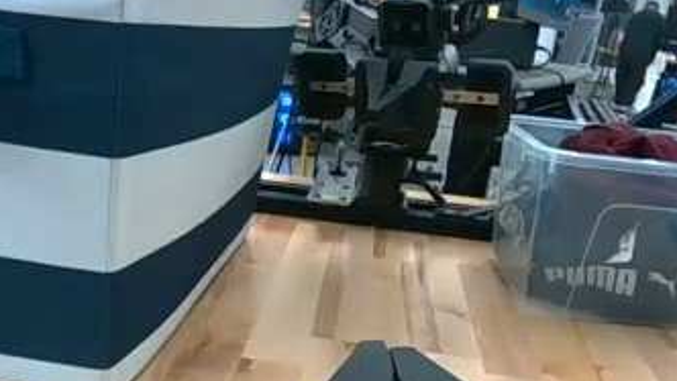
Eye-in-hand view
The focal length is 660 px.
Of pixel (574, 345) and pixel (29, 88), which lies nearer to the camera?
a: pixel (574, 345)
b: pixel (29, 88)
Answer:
b: pixel (29, 88)
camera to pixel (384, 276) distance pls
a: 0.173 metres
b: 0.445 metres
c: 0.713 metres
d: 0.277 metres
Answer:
c: 0.713 metres
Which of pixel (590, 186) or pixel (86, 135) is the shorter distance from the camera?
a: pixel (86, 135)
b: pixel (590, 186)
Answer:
a: pixel (86, 135)
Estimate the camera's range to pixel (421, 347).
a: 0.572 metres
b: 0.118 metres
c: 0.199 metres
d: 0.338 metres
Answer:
a: 0.572 metres
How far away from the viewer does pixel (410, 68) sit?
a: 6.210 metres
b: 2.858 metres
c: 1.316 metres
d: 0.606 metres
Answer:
d: 0.606 metres
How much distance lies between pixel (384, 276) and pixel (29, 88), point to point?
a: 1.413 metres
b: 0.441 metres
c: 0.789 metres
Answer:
b: 0.441 metres
